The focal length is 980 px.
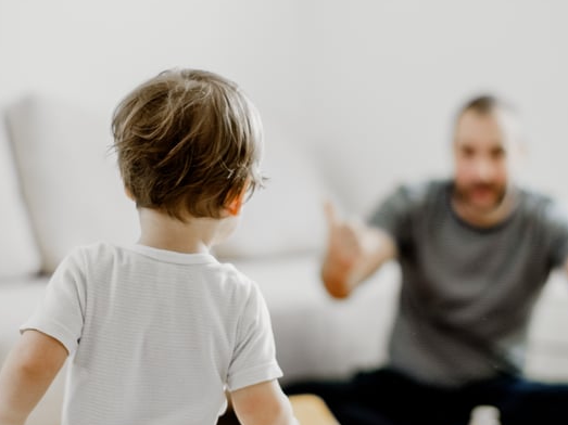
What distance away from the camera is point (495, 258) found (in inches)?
71.7

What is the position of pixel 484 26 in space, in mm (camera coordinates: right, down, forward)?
(526, -488, 2549)

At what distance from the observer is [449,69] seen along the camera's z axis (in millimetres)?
2618

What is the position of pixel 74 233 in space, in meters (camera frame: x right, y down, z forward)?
(-0.29, 0.03, 1.39)

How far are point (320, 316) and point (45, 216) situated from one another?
57 cm

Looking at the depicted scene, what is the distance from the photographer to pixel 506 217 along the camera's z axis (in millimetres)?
1836

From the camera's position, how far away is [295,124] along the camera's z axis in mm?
2463

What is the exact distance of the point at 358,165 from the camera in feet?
9.07

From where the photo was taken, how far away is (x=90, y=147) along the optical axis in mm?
1434

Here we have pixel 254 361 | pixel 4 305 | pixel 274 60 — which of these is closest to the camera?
pixel 254 361

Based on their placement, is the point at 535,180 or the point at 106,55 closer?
the point at 106,55

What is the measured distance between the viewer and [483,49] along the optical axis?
8.40ft

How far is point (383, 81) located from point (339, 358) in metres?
1.03

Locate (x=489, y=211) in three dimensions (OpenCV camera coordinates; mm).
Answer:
(389, -1, 1842)

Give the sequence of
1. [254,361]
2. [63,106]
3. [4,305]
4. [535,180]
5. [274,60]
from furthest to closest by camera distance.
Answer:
[535,180] → [274,60] → [63,106] → [4,305] → [254,361]

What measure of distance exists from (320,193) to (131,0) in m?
1.09

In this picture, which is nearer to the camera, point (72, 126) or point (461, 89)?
point (72, 126)

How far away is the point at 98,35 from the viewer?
1.45m

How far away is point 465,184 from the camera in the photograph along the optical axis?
184cm

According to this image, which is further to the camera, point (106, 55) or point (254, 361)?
point (106, 55)

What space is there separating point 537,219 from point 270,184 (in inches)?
24.6

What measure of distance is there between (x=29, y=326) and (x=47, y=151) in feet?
3.12

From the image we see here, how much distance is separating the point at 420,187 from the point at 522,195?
7.7 inches
